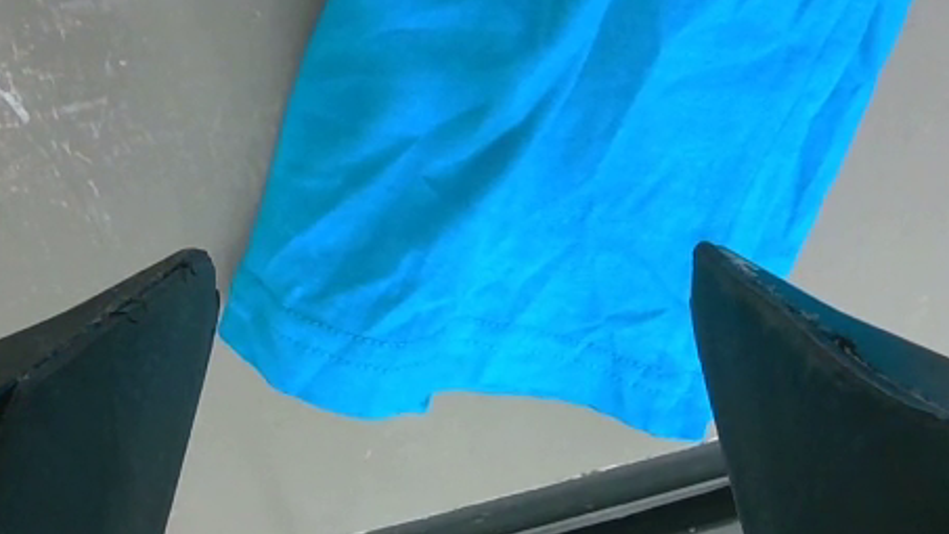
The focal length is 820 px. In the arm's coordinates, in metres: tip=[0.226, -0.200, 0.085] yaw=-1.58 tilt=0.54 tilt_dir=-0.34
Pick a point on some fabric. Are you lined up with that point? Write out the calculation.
Fabric: at (612, 15)
Going straight down, the gripper lands at: (413, 174)
Error right in the picture ≈ 0.052 m
Error up in the picture ≈ 0.033 m
Picture right, in the arm's axes = (cos(yaw), sin(yaw)) = (cos(-1.58), sin(-1.58)) = (-0.009, -1.000)
Picture up, in the arm's axes = (-sin(yaw), cos(yaw)) = (1.000, -0.009)
Move = error right * picture right + error up * picture up = 0.052 * (-0.009, -1.000) + 0.033 * (1.000, -0.009) = (0.033, -0.052) m
Target = tip + move = (0.226, -0.200) + (0.033, -0.052) = (0.259, -0.252) m
Length of the move = sqrt(0.033^2 + (-0.052)^2) = 0.062 m
Lined up (within 0.02 m)? 0.062 >= 0.02, so no
